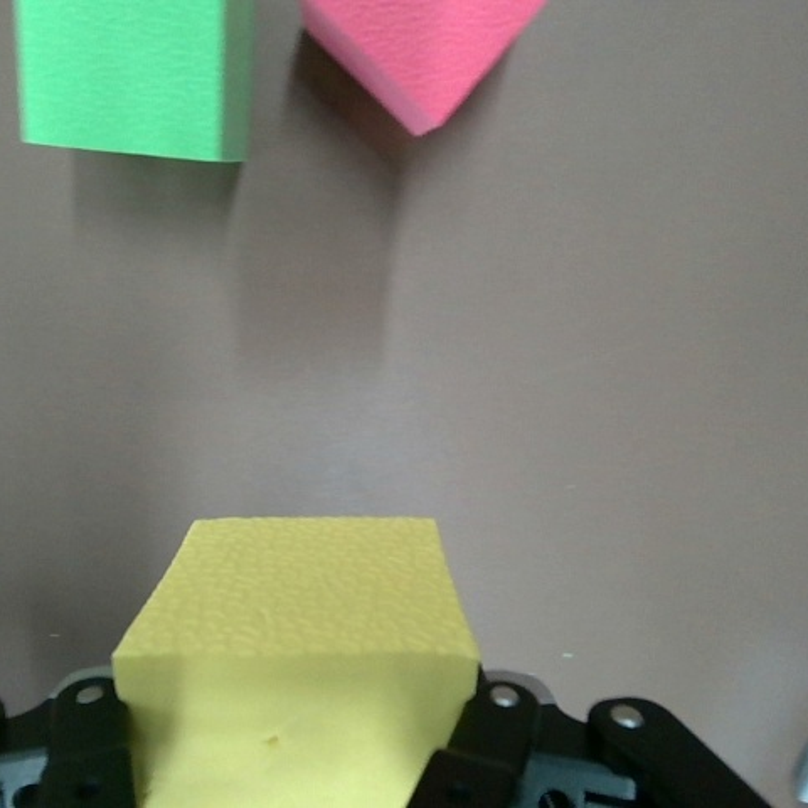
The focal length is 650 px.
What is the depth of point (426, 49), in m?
0.19
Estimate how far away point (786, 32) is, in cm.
24.7
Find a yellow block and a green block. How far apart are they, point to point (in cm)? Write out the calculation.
Yellow block: at (293, 669), depth ≈ 10.7 cm
Green block: at (133, 76), depth ≈ 19.3 cm
Gap across the image ≈ 15.2 cm
Depth gap = 19.3 - 10.7 = 8.6 cm
Straight-line distance = sqrt(gap across the image^2 + depth gap^2) = sqrt(15.2^2 + 8.6^2) = 17.5 cm
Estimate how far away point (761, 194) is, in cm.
26.8
